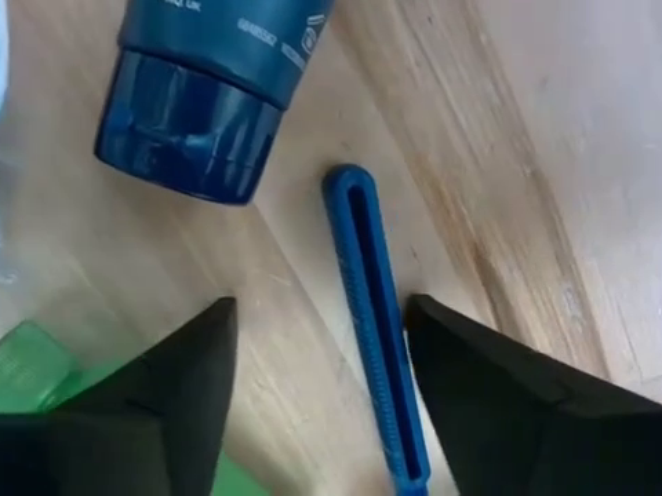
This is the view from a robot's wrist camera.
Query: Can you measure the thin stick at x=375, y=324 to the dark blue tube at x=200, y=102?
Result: Roughly 5.7 centimeters in a straight line.
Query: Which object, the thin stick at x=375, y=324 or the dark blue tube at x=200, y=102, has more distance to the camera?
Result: It's the thin stick.
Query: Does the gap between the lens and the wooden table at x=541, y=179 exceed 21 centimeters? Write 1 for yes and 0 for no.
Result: 0
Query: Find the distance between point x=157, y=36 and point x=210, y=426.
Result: They're about 6.6 centimeters apart.
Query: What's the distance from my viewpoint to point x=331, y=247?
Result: Roughly 9.3 centimeters.
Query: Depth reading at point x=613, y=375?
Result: Somewhere near 11.4 centimeters.
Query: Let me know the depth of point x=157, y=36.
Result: Maybe 6.7 centimeters.
